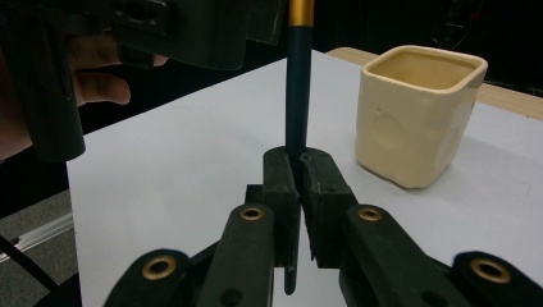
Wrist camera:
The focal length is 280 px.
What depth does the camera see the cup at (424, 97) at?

205 millimeters

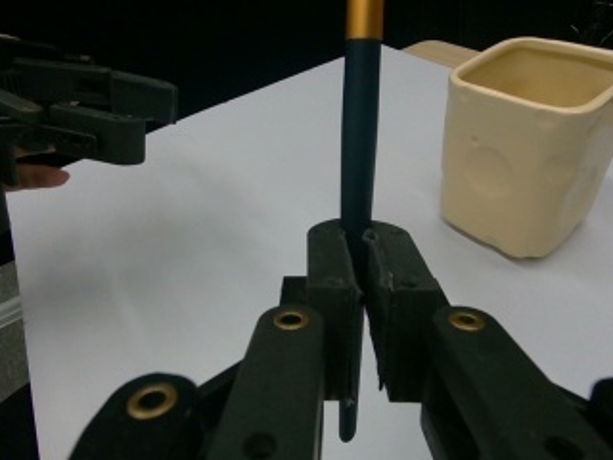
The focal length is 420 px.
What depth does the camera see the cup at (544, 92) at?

268 millimeters

